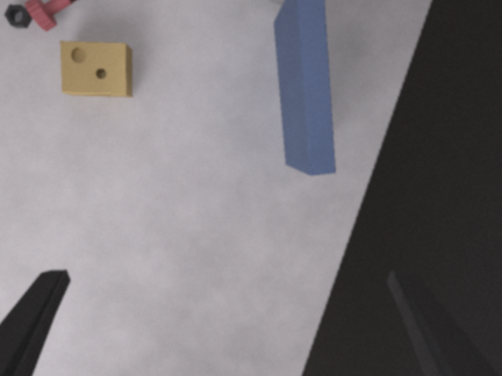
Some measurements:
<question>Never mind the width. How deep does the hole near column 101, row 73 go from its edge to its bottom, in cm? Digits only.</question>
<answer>1.6</answer>
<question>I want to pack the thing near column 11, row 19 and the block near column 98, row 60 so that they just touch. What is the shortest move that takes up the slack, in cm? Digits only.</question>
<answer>4.4</answer>
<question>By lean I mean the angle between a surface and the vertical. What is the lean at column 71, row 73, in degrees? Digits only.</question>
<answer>90</answer>
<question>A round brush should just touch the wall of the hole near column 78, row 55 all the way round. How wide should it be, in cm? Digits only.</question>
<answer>1.4</answer>
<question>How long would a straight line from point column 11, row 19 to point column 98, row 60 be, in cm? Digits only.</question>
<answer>9.7</answer>
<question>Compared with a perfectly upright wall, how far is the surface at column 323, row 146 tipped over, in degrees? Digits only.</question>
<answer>90</answer>
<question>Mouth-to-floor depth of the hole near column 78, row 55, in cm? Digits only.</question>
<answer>0.6</answer>
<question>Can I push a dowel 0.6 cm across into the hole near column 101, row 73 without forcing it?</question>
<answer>Yes</answer>
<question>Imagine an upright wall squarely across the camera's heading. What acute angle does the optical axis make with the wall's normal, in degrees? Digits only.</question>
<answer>80</answer>
